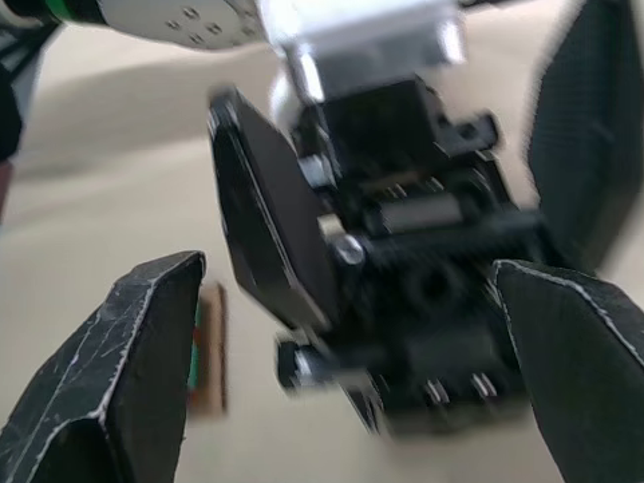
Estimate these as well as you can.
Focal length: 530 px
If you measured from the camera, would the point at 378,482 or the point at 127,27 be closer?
the point at 378,482
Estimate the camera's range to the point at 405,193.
approximately 5.5 inches
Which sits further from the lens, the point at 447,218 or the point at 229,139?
the point at 447,218
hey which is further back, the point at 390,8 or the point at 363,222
the point at 363,222
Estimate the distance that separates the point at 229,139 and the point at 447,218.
approximately 2.6 inches
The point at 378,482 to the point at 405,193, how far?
approximately 3.3 inches
